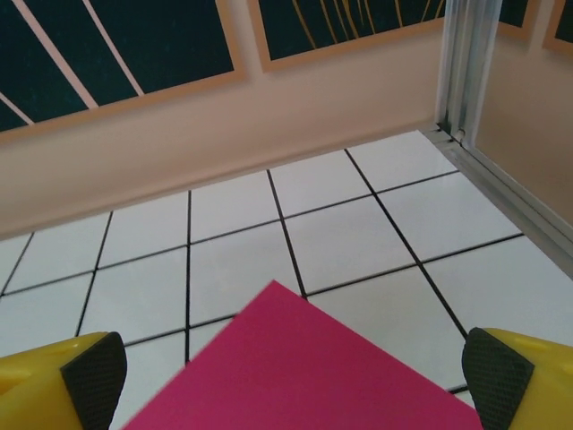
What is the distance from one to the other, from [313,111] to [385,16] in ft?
0.430

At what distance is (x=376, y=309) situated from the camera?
0.905 ft

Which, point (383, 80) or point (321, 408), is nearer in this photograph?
point (321, 408)

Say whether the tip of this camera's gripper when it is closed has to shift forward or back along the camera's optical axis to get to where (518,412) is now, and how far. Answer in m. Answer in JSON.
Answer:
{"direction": "back", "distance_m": 0.021}

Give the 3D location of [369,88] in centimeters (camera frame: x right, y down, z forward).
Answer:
(10.4, -16.4, 44.3)

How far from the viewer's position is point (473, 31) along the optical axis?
0.397 m

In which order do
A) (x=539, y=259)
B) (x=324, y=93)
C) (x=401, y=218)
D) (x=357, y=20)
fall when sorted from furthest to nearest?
1. (x=324, y=93)
2. (x=357, y=20)
3. (x=401, y=218)
4. (x=539, y=259)

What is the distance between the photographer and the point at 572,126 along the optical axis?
0.316 meters

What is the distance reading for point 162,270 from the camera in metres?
0.347

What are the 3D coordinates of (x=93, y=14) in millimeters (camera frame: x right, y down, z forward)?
(-188, -199, 342)

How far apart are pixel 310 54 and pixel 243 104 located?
96 mm

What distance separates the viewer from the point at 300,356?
258 mm

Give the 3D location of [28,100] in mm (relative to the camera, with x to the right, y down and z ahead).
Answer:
(-279, -128, 378)

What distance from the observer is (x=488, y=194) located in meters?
0.345

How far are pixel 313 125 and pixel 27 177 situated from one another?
0.361 m

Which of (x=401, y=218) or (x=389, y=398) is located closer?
(x=389, y=398)

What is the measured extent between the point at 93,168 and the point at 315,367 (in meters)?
0.362

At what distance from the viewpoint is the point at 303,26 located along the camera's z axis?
0.387m

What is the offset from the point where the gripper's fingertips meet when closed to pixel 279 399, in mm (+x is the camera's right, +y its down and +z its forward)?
(-6, 88, 144)

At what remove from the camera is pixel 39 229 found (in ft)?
1.433

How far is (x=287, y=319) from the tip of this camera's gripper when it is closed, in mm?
194

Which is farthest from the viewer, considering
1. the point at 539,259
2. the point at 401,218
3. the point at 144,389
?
the point at 401,218

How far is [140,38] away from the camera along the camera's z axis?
0.363 meters

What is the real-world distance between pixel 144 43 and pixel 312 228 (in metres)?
0.260

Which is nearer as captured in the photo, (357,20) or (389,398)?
(389,398)

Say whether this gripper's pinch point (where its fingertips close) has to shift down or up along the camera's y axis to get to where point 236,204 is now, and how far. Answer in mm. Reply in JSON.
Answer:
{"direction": "up", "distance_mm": 50}

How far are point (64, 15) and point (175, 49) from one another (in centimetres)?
10.5
